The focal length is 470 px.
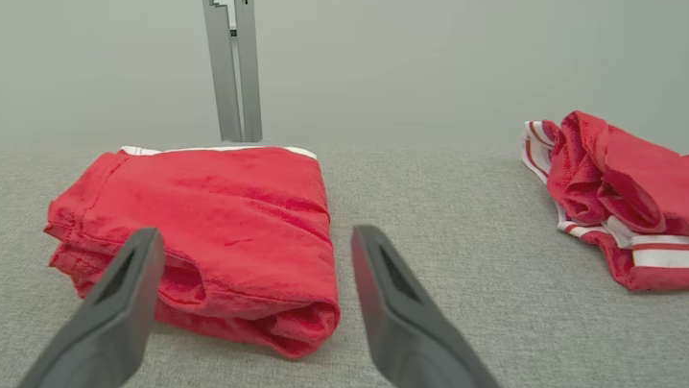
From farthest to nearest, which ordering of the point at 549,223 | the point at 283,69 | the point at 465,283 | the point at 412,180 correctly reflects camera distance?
the point at 283,69 → the point at 412,180 → the point at 549,223 → the point at 465,283

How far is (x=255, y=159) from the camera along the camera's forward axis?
0.344 m

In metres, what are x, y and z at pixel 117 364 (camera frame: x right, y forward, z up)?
(-0.038, 0.074, -0.029)

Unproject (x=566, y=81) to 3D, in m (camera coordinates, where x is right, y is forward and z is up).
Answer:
(0.322, 0.787, 0.167)

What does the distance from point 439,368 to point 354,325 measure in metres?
0.197

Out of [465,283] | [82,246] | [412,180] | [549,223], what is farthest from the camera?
[412,180]

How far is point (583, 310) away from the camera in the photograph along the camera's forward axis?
11.46 inches

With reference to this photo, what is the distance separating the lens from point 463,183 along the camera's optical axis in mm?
417

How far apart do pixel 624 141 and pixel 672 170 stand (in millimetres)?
36

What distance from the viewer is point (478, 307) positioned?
287mm

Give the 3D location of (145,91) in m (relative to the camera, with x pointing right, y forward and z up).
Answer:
(-0.350, 0.796, 0.183)

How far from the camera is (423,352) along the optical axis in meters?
0.080

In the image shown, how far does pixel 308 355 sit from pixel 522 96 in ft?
2.172

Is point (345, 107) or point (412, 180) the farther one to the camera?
point (345, 107)

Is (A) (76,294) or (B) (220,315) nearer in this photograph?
(B) (220,315)

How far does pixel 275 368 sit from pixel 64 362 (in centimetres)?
18.9

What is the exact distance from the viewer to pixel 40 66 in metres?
0.772

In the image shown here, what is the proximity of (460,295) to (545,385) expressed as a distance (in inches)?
2.54

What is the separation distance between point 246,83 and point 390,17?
24.6 cm

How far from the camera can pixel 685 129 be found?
0.823 meters

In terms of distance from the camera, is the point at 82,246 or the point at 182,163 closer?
the point at 82,246

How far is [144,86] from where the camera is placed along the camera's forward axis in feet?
2.599

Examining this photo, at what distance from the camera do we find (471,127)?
2.710 feet
